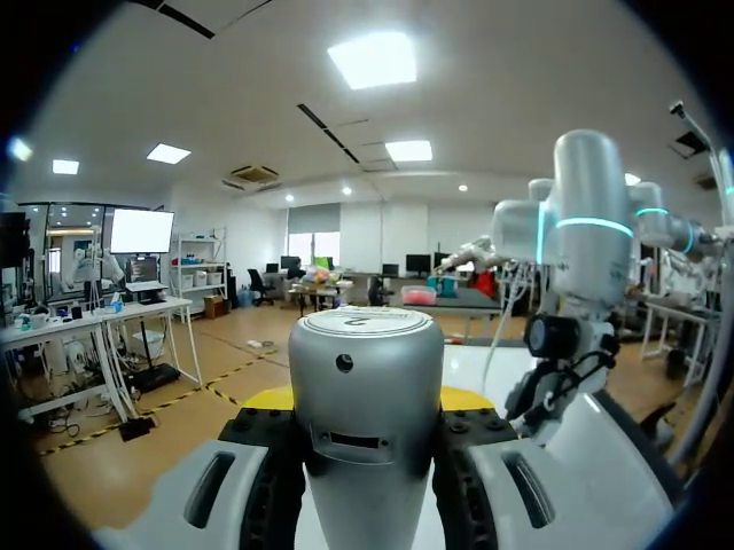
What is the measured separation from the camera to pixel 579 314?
177 millimetres

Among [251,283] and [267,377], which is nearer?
[267,377]

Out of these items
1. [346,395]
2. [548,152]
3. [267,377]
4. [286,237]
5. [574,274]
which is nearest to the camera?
[346,395]

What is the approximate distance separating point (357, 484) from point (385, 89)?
8.183ft

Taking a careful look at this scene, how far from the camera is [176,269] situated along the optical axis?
3274 mm

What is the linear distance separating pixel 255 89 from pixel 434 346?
2535 mm

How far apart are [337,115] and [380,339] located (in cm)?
281.0

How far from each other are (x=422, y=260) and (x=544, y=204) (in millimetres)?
4325

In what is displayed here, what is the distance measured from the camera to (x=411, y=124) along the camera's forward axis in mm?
2333

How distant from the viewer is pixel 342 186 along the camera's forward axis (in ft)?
14.275

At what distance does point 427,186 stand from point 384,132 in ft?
6.201

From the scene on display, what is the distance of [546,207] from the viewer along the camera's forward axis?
0.763ft

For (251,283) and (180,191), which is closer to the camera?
(180,191)

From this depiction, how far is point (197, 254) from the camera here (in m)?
3.832

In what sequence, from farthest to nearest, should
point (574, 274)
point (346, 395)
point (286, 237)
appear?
point (286, 237) → point (574, 274) → point (346, 395)

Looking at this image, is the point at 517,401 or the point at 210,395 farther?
the point at 210,395

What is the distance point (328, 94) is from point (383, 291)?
3242 millimetres

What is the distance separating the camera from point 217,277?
161.36 inches

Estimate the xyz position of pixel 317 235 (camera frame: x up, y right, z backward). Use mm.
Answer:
(1108, -1284, -5450)

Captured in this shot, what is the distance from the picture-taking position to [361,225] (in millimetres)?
5141

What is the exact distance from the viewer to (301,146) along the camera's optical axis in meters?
2.830

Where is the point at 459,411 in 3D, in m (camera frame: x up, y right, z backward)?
(-0.047, 0.032, -0.076)

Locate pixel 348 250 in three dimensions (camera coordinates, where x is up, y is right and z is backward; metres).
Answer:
(0.721, -0.537, -5.270)
